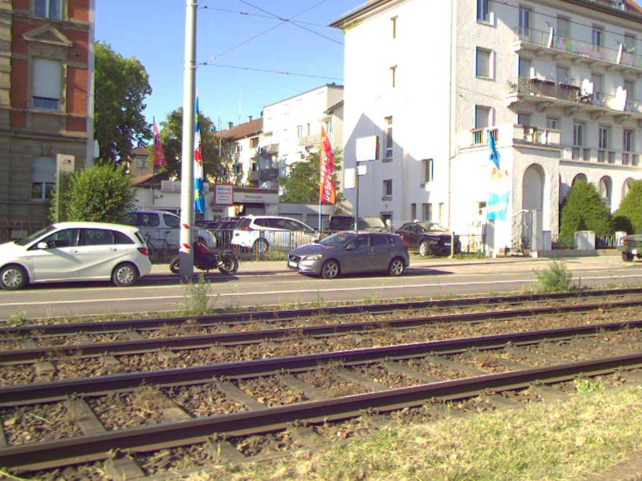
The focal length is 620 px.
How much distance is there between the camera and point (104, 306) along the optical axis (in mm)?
11048

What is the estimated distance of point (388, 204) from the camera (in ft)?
136

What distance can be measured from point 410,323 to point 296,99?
202 ft

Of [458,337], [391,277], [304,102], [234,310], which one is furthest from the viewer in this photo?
[304,102]

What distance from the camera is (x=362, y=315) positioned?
33.2ft

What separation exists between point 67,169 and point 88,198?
5.16 feet

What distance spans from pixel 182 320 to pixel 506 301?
643 cm

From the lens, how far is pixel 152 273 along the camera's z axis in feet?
58.7

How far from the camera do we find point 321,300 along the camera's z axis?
11499 millimetres

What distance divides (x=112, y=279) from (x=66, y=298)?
13.6 ft

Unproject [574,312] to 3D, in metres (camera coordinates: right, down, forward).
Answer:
(4.28, 1.17, 10.74)

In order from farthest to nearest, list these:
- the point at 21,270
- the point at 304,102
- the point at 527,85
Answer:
the point at 304,102
the point at 527,85
the point at 21,270

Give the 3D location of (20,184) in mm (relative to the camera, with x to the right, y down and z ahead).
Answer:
(-12097, -2192, 24697)

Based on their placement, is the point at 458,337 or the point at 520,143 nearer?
the point at 458,337

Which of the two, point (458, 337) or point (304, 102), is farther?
point (304, 102)

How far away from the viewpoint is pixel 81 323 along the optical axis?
27.3ft

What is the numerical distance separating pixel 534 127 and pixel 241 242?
21296 millimetres

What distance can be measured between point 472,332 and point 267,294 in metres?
6.31

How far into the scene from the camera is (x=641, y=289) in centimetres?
1454

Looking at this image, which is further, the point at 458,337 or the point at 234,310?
the point at 234,310

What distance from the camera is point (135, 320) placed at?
346 inches

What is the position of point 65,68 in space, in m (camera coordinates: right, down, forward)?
(-10.63, -6.88, 25.39)

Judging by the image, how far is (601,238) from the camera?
3531 cm
